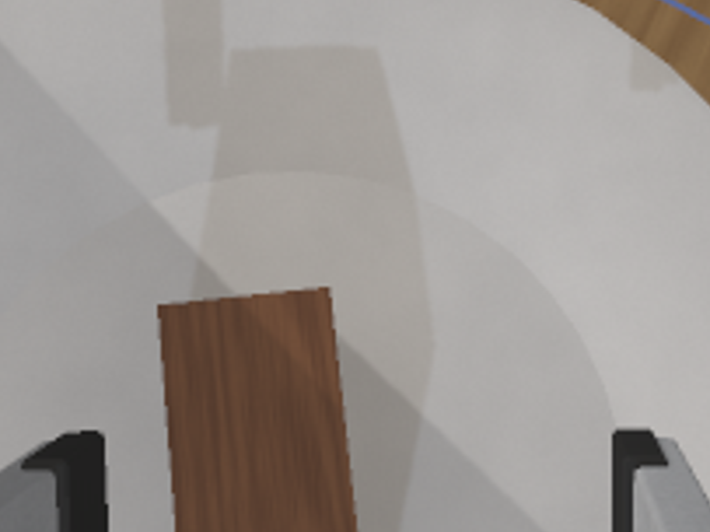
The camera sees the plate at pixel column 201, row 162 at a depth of 22.9 cm.
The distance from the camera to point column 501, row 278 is 22.8 cm.
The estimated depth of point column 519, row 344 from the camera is 22.5 cm.
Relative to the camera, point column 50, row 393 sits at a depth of 22.0 cm.
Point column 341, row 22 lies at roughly 22.8 cm from the camera.
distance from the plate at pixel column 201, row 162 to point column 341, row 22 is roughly 4.2 cm
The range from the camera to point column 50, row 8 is 22.2 cm.
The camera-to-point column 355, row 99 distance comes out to 23.0 cm.
